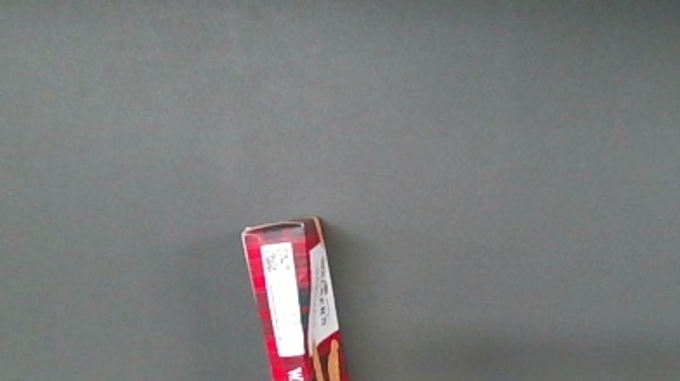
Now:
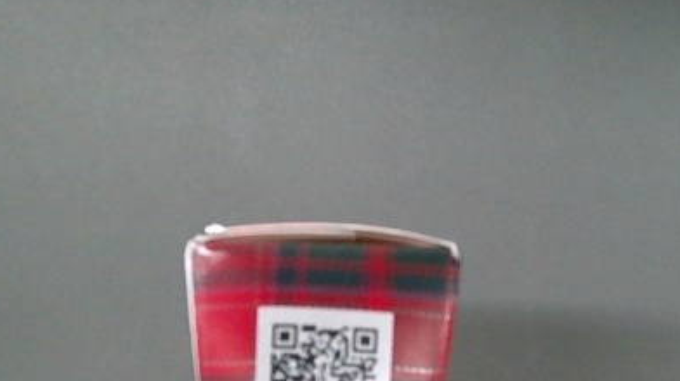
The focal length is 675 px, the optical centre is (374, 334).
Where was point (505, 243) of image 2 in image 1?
[470, 257]
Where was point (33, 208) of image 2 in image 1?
[47, 232]
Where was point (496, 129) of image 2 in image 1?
[459, 153]
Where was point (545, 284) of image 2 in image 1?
[509, 294]
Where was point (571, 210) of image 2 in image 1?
[530, 226]
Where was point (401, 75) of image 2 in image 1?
[371, 107]
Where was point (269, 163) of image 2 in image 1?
[255, 188]
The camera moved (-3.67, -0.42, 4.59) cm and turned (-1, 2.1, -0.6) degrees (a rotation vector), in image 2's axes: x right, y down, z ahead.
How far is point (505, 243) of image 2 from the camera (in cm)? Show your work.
Same point in image 1: (470, 257)
Lens distortion: small
Corrected for the turn = (470, 257) rotated by (1, -2.1, 0.6) degrees = (446, 246)
Shift in x = 446 - 505 = -59 px
Pixels from centre = 446 - 374 = 72 px
Depth = (focal length * move right - pixels from centre * move ahead) / shift = (675 * (-3.67) - 72 * 4.59) / (-59) = (-2477.25 - 330.48) / (-59) = -2807.73 / (-59) = 47.6 cm
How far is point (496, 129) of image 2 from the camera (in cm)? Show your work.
Same point in image 1: (459, 153)
Lens distortion: small
Corrected for the turn = (459, 153) rotated by (1, -2.1, 0.6) degrees = (436, 142)
Shift in x = 436 - 496 = -60 px
Pixels from centre = 436 - 374 = 62 px
Depth = (focal length * move right - pixels from centre * move ahead) / shift = (675 * (-3.67) - 62 * 4.59) / (-60) = (-2477.25 - 284.58) / (-60) = -2761.83 / (-60) = 46.0 cm
